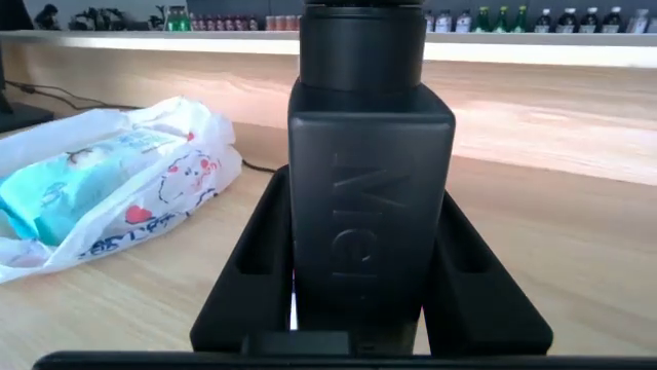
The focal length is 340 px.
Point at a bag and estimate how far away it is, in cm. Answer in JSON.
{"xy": [188, 175], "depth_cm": 35.5}
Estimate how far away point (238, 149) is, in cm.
56.3
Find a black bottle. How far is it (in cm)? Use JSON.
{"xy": [371, 122], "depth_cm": 6.7}
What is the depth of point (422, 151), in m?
0.069
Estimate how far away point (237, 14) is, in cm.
207.0
